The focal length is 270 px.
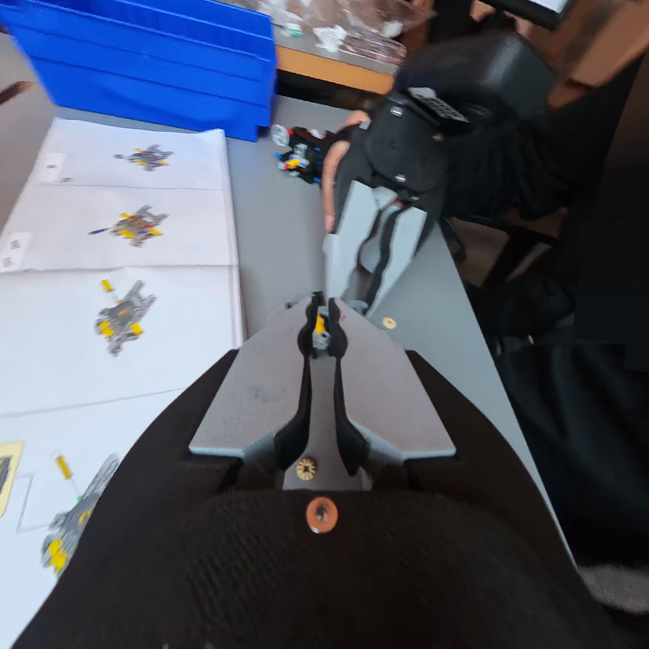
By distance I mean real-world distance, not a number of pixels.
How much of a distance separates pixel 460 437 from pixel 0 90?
64.3cm

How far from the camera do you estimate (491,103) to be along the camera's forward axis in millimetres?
135

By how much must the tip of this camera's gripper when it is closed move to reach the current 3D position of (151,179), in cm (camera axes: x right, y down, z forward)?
(-20.0, -15.4, 16.4)

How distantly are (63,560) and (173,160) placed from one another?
39.0cm

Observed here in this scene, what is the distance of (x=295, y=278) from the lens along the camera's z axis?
0.28m

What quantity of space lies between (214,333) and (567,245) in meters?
0.37

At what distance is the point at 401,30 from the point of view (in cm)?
61.7

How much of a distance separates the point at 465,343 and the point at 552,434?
11.4 centimetres

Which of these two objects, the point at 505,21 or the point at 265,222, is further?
the point at 505,21

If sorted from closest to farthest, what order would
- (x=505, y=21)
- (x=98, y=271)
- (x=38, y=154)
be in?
(x=98, y=271)
(x=38, y=154)
(x=505, y=21)

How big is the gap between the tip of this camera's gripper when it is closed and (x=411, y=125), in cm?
15.0

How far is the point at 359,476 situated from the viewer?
19.1cm

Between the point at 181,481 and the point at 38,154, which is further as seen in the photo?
the point at 38,154

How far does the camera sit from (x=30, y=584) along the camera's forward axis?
0.441 feet

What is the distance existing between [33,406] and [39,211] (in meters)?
0.20

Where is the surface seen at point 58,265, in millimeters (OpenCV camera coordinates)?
(-226, -50, 231)

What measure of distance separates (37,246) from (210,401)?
0.28 m

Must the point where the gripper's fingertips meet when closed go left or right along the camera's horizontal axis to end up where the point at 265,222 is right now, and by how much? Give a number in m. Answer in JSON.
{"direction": "left", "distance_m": 0.069}

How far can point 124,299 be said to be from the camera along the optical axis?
0.22 meters

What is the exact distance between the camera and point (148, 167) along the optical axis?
0.33 m

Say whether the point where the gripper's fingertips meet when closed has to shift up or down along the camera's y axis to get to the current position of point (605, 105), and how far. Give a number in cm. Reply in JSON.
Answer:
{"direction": "up", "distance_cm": 20.9}

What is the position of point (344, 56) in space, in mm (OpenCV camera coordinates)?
(38, -501, 510)

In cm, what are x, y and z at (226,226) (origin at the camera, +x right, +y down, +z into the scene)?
(-10.7, -10.6, 29.7)

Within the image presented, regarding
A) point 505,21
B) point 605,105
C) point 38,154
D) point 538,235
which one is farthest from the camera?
point 505,21

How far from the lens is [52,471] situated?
0.520ft

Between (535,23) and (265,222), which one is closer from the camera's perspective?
(265,222)

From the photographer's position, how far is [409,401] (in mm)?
77
